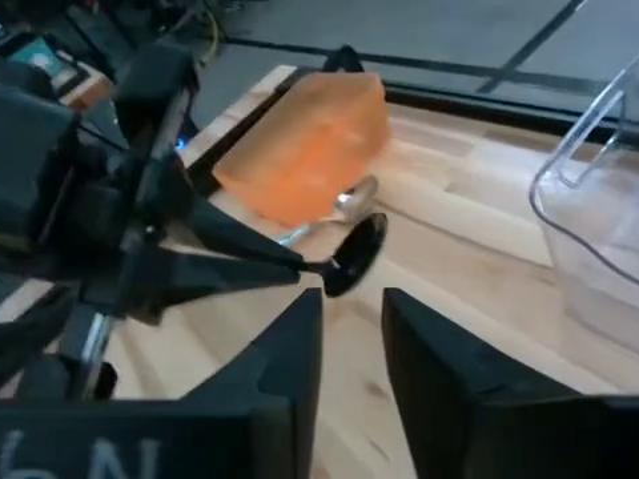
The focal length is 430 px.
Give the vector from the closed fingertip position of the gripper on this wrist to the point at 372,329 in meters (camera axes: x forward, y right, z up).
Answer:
(0.235, 0.031, -0.054)

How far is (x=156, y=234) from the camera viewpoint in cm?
20.4

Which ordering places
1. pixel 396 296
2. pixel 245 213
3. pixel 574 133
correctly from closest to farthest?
pixel 396 296
pixel 574 133
pixel 245 213

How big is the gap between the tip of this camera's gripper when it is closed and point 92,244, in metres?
0.126

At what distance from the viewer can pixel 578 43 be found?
70.97 inches

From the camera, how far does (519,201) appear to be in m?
0.360

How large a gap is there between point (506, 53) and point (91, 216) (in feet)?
7.241

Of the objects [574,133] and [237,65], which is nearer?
[574,133]

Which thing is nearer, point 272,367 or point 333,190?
point 272,367

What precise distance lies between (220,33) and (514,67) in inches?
112.56

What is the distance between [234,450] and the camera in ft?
0.115

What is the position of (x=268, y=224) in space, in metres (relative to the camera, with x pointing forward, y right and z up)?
(0.488, -0.058, 0.017)

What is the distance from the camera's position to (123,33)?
3.823 m

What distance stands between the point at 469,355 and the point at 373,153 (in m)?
0.430

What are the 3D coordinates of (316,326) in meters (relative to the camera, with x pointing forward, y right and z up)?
(0.082, -0.001, -0.016)

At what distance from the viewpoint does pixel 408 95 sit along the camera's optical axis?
0.511 m

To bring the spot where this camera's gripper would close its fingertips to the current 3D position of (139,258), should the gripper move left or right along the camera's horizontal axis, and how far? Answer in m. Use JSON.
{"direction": "left", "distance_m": 0.085}

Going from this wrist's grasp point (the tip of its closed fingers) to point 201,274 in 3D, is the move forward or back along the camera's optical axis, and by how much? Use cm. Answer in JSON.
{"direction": "forward", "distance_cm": 8.2}

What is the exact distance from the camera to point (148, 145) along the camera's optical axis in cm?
20.1

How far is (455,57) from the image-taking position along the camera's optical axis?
2134mm

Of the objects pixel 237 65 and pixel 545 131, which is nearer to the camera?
pixel 545 131

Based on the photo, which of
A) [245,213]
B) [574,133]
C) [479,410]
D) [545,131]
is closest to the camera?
[479,410]

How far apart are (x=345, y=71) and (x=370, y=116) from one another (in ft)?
0.570

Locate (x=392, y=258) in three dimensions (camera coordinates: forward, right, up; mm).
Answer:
(381, 64, -17)

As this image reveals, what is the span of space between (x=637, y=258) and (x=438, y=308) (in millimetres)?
136

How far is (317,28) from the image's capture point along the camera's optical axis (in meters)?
3.169

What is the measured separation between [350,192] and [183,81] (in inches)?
9.88
